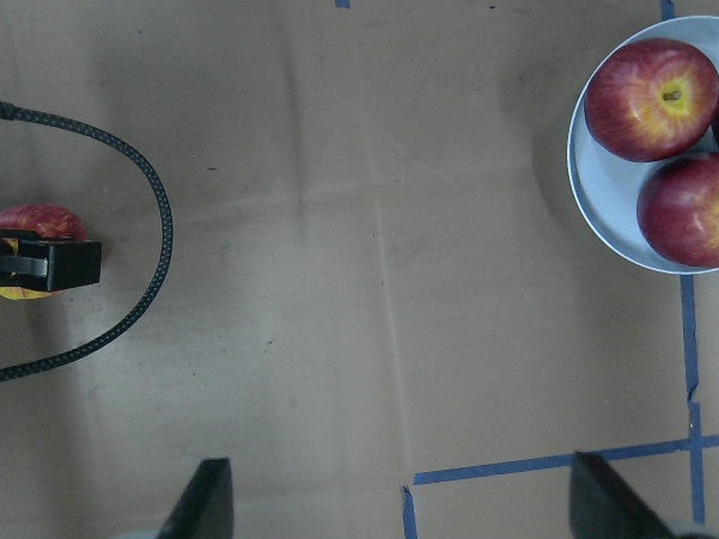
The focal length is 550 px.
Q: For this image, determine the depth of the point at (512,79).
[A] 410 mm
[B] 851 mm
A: A
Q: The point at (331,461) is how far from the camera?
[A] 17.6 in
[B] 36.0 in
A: A
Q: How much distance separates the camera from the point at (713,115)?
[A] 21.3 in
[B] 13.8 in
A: B
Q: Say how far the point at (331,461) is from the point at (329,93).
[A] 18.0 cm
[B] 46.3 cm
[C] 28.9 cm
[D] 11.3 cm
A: C
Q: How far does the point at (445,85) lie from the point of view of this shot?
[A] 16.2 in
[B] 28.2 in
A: A
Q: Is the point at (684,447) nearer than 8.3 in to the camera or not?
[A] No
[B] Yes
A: A
